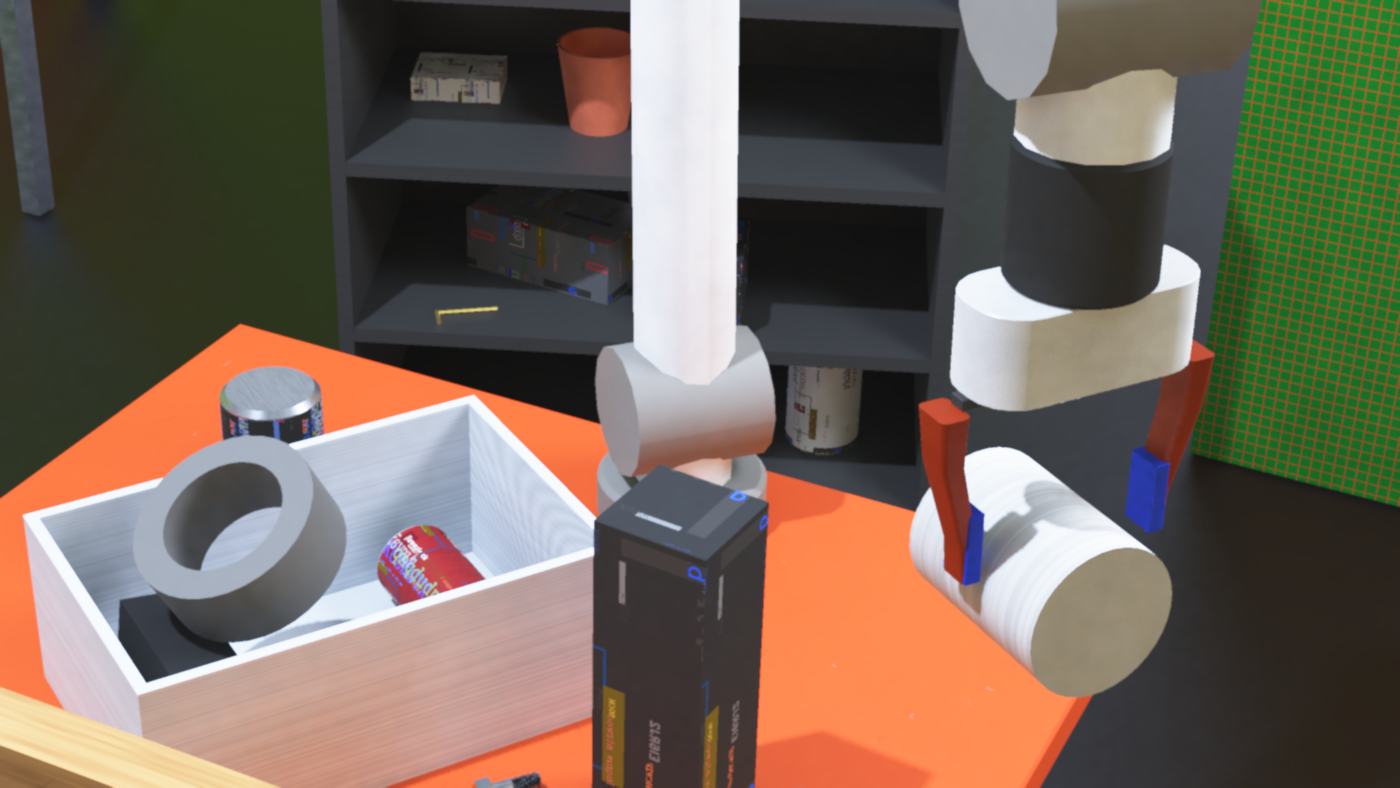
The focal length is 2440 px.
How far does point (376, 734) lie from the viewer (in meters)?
1.419

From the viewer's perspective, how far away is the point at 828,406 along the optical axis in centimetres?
254.7

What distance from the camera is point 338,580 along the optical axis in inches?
63.07

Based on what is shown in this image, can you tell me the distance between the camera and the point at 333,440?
5.081ft

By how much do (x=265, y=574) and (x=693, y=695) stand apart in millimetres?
259

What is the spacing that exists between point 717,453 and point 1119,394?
1.550 meters

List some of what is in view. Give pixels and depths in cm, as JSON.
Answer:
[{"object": "bolt", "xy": [511, 782], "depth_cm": 142.9}]

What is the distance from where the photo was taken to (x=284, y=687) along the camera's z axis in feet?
4.488

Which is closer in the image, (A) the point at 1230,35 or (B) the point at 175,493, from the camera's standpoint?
(A) the point at 1230,35

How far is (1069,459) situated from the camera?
2964 millimetres

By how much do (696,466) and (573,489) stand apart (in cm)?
11.9

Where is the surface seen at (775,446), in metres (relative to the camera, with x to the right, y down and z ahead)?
(0.080, 0.056, 2.597)

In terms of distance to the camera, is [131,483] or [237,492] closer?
[237,492]

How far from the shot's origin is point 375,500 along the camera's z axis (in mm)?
1588

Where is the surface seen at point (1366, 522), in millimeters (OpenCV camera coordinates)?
(780, 150, 2861)

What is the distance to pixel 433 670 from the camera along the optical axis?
1420mm

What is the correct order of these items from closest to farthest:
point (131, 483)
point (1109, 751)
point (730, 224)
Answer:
point (730, 224)
point (131, 483)
point (1109, 751)

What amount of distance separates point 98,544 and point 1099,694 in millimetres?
1346
